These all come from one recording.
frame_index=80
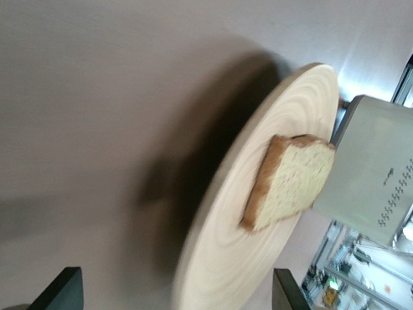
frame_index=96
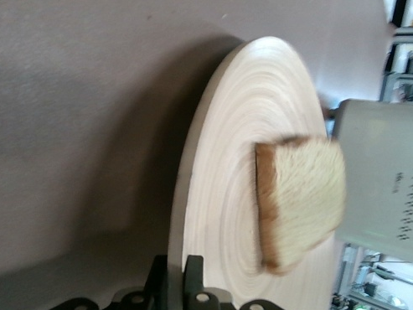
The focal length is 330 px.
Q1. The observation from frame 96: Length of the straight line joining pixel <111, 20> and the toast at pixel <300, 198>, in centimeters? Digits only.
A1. 23.4

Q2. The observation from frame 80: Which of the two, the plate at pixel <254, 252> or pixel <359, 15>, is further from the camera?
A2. pixel <359, 15>

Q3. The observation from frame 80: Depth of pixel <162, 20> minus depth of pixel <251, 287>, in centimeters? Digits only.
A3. -24.8

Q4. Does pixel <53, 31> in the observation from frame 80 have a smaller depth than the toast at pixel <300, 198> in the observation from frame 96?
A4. Yes

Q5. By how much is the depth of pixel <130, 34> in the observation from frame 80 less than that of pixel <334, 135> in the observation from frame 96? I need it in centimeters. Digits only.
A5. 38.6

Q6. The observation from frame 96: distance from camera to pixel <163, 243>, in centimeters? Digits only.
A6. 21.5

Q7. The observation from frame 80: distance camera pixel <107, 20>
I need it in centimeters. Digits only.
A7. 15.2

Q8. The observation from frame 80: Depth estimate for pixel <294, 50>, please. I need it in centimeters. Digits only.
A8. 33.8

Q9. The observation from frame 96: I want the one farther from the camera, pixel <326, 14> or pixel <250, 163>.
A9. pixel <326, 14>

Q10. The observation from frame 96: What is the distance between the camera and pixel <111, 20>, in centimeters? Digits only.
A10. 14.8

